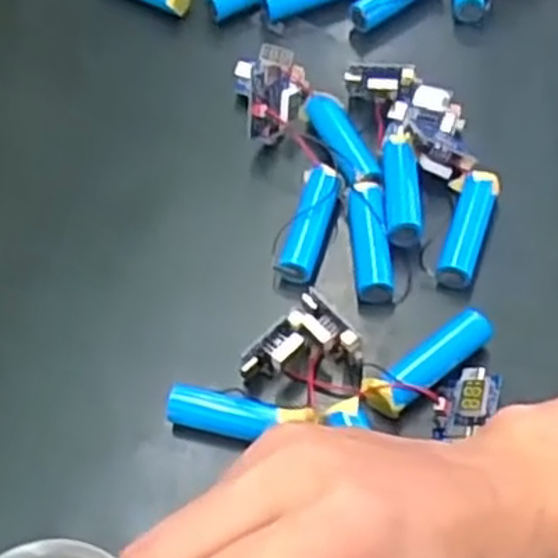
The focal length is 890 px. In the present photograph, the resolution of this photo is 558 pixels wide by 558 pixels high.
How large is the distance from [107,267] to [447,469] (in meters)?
0.190

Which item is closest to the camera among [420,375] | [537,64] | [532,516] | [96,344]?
[532,516]

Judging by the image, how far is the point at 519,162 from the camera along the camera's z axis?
1.266ft

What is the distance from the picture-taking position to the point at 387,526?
0.209 metres

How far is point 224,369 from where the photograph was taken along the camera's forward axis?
34.4 cm

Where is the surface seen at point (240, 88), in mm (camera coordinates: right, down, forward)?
(-18, -86, 415)

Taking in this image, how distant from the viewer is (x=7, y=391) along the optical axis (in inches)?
13.37

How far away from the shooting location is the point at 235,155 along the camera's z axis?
403 mm

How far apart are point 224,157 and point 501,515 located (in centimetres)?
22.1

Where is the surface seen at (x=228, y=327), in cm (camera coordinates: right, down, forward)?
(-2.0, 2.0, 35.6)

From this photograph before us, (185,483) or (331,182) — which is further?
(331,182)

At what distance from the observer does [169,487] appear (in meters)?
0.318

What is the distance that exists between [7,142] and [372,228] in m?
0.181

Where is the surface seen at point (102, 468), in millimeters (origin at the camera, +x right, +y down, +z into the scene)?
(-64, 69, 321)

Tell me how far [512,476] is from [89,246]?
0.693ft

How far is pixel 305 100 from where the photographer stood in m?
0.398

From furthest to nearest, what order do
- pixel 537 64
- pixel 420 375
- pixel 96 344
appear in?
1. pixel 537 64
2. pixel 96 344
3. pixel 420 375

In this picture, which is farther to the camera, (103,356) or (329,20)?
(329,20)

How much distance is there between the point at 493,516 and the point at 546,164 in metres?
0.199

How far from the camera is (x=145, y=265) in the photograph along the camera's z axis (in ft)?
1.235

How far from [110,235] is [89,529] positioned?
133 millimetres

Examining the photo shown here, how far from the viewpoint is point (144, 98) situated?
0.438 metres
